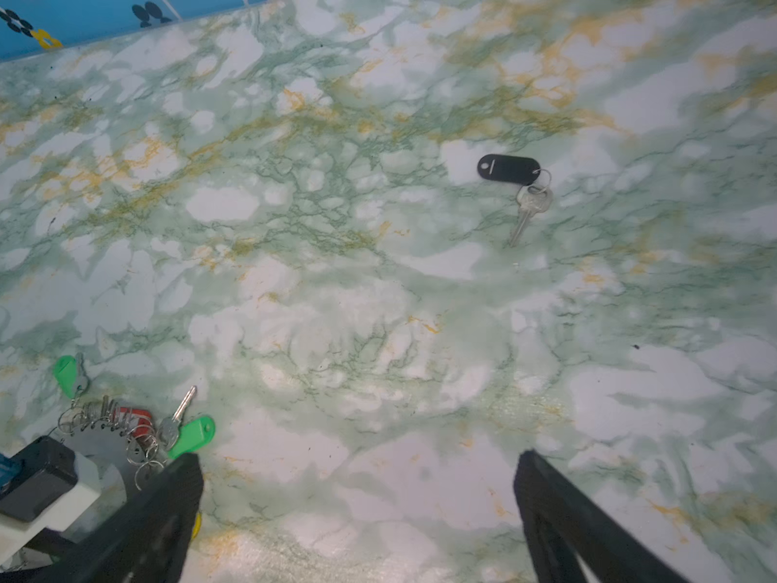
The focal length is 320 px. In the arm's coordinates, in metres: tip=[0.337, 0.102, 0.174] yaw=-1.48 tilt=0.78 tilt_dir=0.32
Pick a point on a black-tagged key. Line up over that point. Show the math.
Black-tagged key: pixel (530, 202)
Where the gripper would land: (400, 418)
Error right in the picture: about 0.109 m
Error up in the picture: about 0.153 m
Picture right, in the arm's axes = (cos(yaw), sin(yaw)) = (cos(-1.48), sin(-1.48)) = (0.091, -0.996)
Picture up, in the arm's axes = (-sin(yaw), cos(yaw)) = (0.996, 0.091)
Move = error right * picture right + error up * picture up = 0.109 * (0.091, -0.996) + 0.153 * (0.996, 0.091) = (0.162, -0.095) m
Target = tip + move = (0.337, 0.102) + (0.162, -0.095) = (0.499, 0.007) m
Length of the move = sqrt(0.162^2 + (-0.095)^2) = 0.188 m
Lined up before the move (within 0.02 m)? 0.188 >= 0.02, so no
